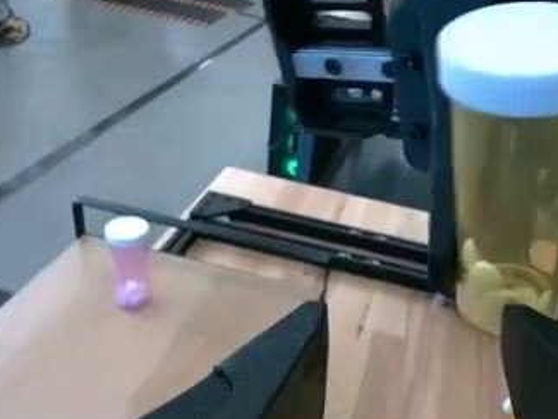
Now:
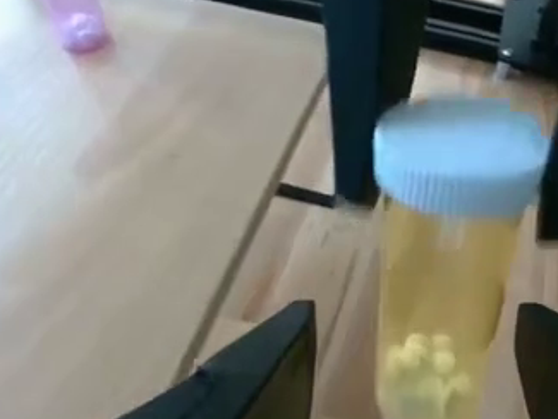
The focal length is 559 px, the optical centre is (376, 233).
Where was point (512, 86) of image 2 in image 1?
[449, 317]
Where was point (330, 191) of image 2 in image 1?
hidden
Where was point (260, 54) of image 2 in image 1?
[262, 310]
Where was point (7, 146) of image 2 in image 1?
[80, 385]
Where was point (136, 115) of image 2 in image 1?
[174, 360]
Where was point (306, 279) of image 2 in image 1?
out of view
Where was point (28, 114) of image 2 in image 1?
[94, 359]
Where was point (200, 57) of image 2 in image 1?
[218, 313]
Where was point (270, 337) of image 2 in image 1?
on the gripper
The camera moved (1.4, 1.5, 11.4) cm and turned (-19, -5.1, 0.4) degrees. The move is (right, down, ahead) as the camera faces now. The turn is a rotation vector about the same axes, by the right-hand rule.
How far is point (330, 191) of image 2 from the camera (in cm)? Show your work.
In image 1: hidden, so can't triangulate
Depth by eye ≈ 42.8 cm
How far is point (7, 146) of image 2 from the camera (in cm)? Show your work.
In image 1: (80, 385)
Lens distortion: small
With the camera's turn undone = (80, 385) rotated by (19, 5.1, -0.4) degrees = (150, 195)
Disparity in x = 150 - 7 = 143 px
Pixels from centre = 150 - 376 = -226 px
Depth = (focal length · move right - pixels from centre · move ahead) / disparity = (559 · 1.4 - (-226) · 11.4) / 143 = (782.6 - (-2576.4)) / 143 = 3359 / 143 = 23.5 cm
